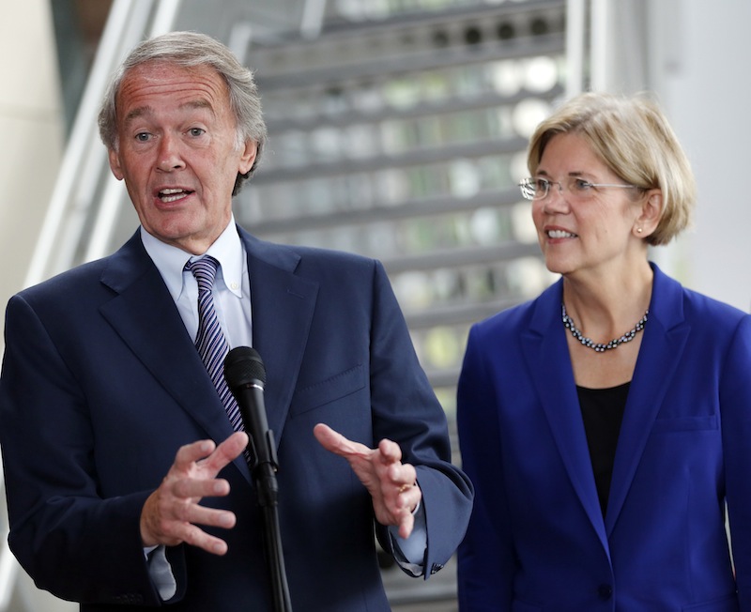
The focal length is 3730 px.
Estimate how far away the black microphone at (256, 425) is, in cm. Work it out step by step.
Edge pixels: (234, 348), (277, 500)
Actual span parallel to the image plane ≈ 17.3 cm
Span in the image = √((277 − 234)² + (500 − 348)²) = 158 px
Distance = focal length × actual span ÷ span in the image = 3730 × 17.3 ÷ 158 = 408.4 cm
